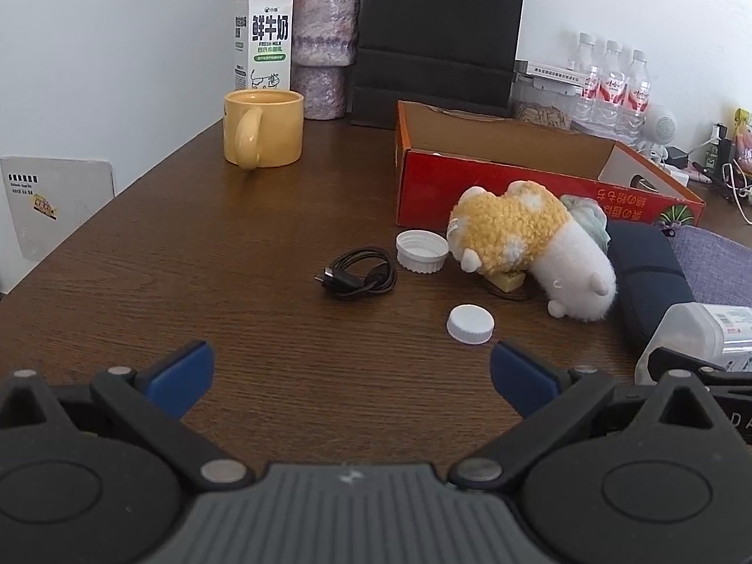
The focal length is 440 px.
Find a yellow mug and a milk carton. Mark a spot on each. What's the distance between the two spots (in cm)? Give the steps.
Yellow mug: at (264, 135), depth: about 47.2 cm
Milk carton: at (264, 32), depth: about 59.7 cm
Offset across the image: about 19.5 cm
Depth offset = 59.7 - 47.2 = 12.5 cm
Total distance = sqrt(offset across the image^2 + depth offset^2) = sqrt(19.5^2 + 12.5^2) = 23.2 cm
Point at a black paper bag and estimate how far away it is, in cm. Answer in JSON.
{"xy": [437, 28], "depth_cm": 62.8}
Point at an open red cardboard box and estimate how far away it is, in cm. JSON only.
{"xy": [491, 171], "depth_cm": 35.3}
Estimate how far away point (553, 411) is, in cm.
7.5
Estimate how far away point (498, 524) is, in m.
0.046
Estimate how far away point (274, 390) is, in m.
0.215
